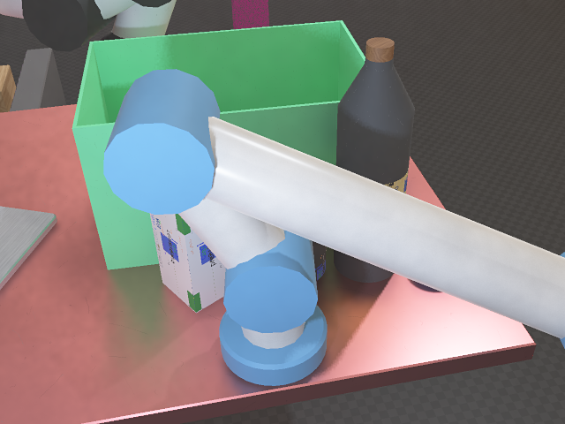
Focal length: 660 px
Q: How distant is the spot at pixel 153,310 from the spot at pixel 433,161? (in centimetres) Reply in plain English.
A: I'd say 165.7 centimeters.
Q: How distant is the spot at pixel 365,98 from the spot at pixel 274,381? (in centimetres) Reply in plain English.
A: I'd say 32.5 centimeters.
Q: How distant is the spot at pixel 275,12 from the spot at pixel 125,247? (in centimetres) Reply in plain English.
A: I'd say 285.4 centimeters.
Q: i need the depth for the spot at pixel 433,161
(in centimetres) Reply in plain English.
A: Around 230.2 centimeters.
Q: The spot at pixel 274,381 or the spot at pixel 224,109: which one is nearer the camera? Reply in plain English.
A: The spot at pixel 274,381 is closest.
